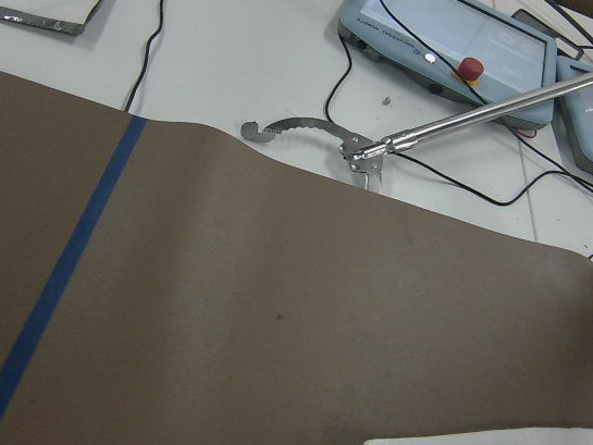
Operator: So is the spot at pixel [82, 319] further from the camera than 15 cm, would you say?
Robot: Yes
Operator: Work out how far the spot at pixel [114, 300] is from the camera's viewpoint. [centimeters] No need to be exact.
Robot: About 27 cm
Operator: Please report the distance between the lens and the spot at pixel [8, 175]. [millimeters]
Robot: About 287 mm
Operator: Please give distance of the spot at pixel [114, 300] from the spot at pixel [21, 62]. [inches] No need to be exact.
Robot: About 13 in
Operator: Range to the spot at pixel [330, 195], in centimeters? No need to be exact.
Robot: About 35 cm
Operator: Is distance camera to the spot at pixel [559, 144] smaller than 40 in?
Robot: Yes
